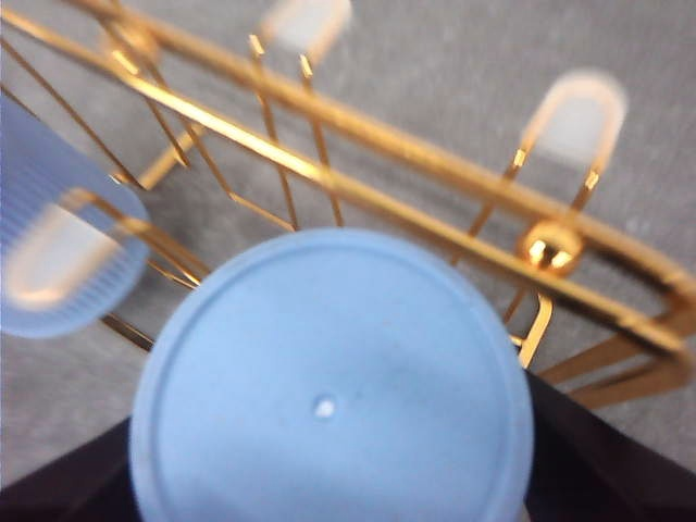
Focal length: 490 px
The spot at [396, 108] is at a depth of 30 cm.
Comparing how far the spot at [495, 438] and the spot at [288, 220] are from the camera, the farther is the spot at [288, 220].
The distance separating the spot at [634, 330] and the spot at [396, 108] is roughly 23 cm.
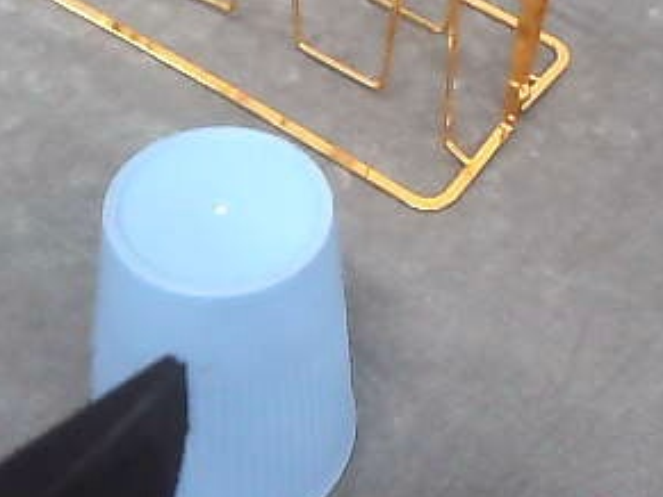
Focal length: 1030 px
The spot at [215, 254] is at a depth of 26 cm.
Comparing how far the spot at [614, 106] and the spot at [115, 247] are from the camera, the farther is the spot at [614, 106].
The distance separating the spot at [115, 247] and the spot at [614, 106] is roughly 27 cm.
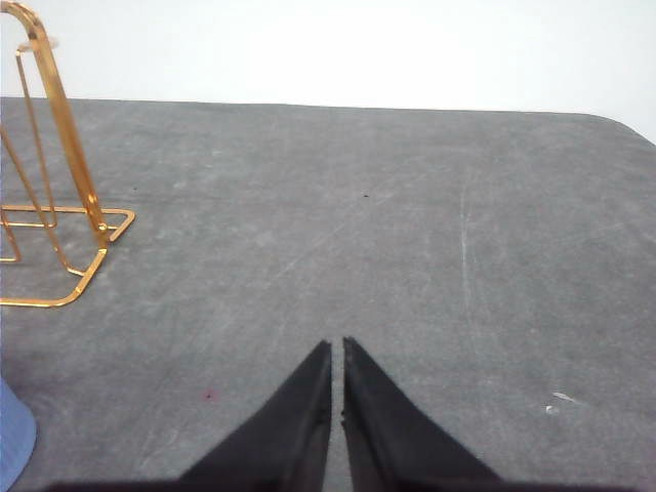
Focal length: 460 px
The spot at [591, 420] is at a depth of 24 cm.
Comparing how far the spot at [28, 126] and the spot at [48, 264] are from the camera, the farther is the spot at [28, 126].
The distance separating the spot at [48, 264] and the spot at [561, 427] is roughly 36 cm.
